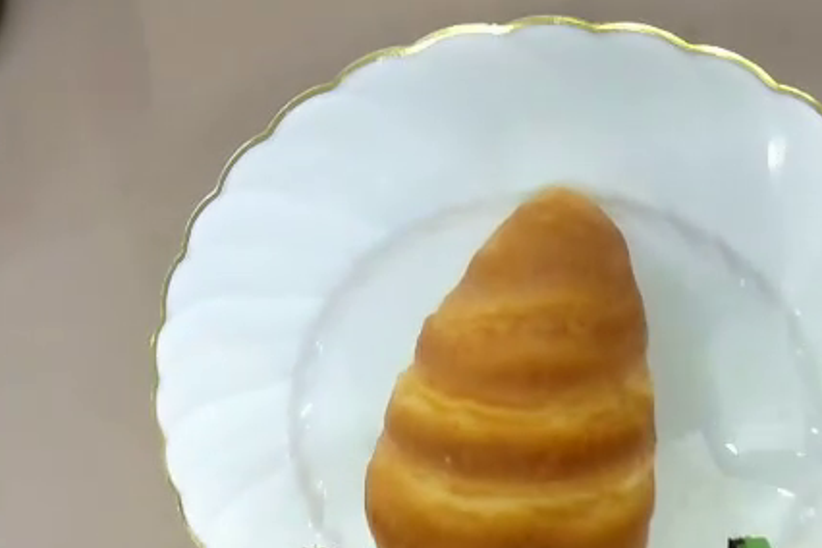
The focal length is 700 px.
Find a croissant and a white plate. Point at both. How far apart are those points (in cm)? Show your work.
Croissant: at (510, 471), depth ≈ 14.2 cm
White plate: at (805, 323), depth ≈ 15.5 cm
Offset across the image ≈ 7.7 cm
Depth offset = 15.5 − 14.2 = 1.3 cm
Straight-line distance = √(offset across the image² + depth offset²) = √(7.7² + 1.3²) = 7.8 cm
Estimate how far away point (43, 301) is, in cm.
19.0
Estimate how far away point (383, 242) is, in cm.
16.1
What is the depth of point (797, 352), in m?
0.16
